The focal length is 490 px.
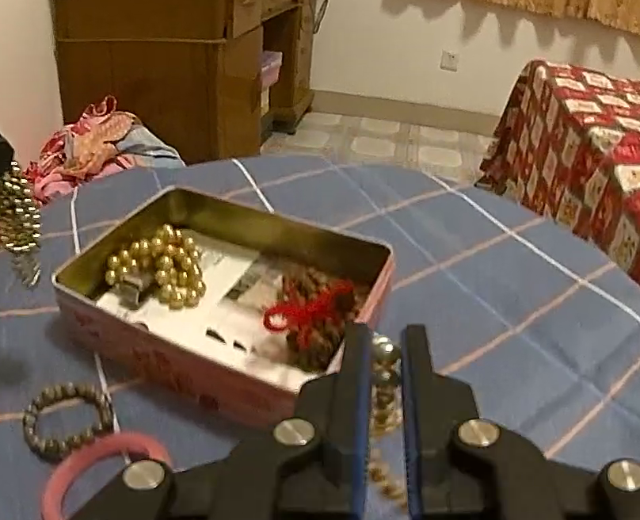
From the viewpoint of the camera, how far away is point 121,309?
342mm

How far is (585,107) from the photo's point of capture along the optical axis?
0.89 metres

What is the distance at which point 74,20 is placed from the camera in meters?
1.18

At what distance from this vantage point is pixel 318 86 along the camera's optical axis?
7.807 ft

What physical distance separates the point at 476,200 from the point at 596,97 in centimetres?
75.1

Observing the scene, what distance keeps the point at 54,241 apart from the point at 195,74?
0.97m

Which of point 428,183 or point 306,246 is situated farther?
point 428,183

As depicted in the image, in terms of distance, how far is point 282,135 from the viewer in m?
2.14

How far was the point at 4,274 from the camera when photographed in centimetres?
34.5

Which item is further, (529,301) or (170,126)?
(170,126)

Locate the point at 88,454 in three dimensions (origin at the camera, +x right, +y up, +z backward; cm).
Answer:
(-13.5, -11.3, -24.1)

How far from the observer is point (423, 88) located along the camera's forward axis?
2276 millimetres

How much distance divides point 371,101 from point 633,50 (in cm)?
138.9

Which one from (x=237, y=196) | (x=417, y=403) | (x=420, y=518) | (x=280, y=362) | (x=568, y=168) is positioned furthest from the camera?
(x=568, y=168)

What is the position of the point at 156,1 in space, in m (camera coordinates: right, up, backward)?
(-0.458, 0.669, -1.114)

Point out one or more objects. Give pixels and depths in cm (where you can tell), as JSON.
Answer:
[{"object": "red tassel", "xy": [316, 306], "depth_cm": 30.5}, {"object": "pink bangle", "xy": [94, 476]}, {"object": "pearl necklace", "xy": [387, 389]}, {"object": "brown bead bracelet", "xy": [66, 421]}, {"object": "wooden desk", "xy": [181, 48], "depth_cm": 118.3}, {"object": "dark metallic bead strand", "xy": [19, 215]}]

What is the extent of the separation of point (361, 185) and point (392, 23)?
1945mm

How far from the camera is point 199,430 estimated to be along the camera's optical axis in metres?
0.27
